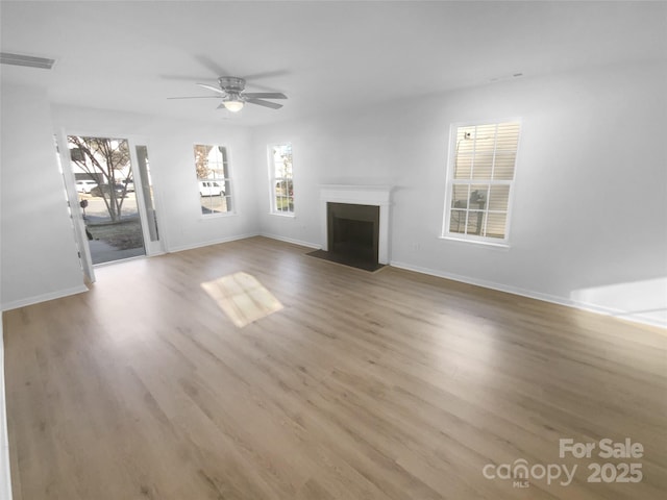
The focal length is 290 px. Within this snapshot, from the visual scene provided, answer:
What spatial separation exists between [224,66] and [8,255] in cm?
346

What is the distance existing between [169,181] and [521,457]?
637 cm

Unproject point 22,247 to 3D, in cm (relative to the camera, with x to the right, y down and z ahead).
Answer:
(-382, -3, 354)

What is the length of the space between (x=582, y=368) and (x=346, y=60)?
134 inches

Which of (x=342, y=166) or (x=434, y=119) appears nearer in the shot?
(x=434, y=119)

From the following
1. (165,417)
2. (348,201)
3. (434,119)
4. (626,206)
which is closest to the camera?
(165,417)

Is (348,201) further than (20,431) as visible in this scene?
Yes

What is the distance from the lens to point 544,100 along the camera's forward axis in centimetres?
321

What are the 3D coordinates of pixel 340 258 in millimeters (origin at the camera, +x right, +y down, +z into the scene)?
(124, 162, 5262)

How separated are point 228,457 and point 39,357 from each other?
2215 millimetres

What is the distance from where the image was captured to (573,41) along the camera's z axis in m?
2.36

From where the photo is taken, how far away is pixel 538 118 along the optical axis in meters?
3.27

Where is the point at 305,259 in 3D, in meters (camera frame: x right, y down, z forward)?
(-0.51, 0.18, 5.29)

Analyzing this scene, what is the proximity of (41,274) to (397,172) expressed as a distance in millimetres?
5075

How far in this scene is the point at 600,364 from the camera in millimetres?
2396

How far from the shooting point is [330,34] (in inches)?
89.0

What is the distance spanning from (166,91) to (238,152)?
9.52 feet

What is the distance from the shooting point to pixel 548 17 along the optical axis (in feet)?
6.59

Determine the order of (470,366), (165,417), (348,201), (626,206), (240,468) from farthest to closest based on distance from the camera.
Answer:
(348,201) → (626,206) → (470,366) → (165,417) → (240,468)

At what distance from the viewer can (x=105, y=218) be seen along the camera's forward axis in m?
8.57

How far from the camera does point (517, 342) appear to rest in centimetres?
271

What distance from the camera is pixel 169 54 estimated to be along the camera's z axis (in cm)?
258

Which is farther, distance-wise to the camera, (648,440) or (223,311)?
(223,311)
